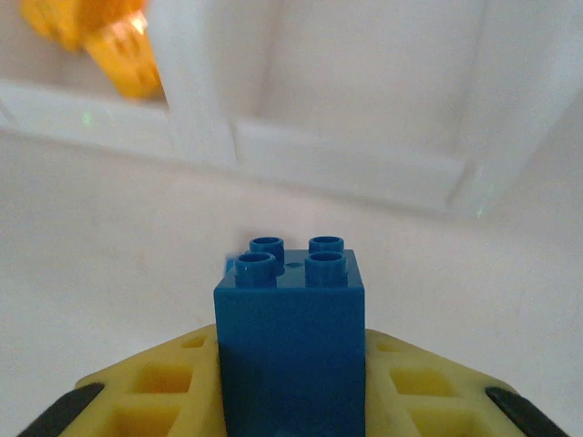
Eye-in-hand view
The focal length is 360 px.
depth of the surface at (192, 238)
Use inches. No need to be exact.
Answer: In camera coordinates, the surface at (192, 238) has a depth of 8 inches.
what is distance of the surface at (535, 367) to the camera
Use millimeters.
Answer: The distance between the lens and the surface at (535, 367) is 168 millimeters.
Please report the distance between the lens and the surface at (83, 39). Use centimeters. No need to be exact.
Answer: The surface at (83, 39) lies at roughly 18 centimeters from the camera.
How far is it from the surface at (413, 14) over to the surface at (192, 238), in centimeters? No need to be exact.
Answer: Measured point to point, the surface at (413, 14) and the surface at (192, 238) are 16 centimeters apart.
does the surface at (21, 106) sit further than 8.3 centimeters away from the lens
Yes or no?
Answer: Yes
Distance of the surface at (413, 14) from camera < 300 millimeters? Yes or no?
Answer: Yes
